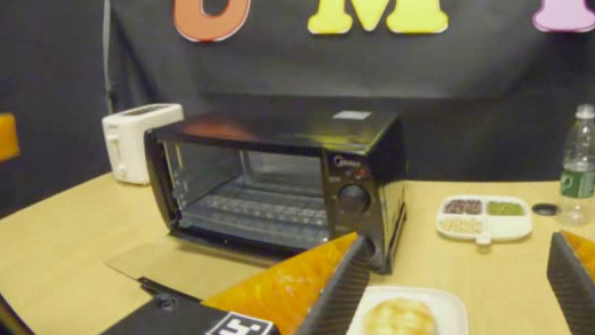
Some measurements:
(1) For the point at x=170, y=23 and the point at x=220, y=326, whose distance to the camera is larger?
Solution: point at x=170, y=23
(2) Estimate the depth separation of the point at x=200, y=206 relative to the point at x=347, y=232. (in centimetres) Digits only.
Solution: 14.9
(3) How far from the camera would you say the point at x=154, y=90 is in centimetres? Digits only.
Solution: 110.7
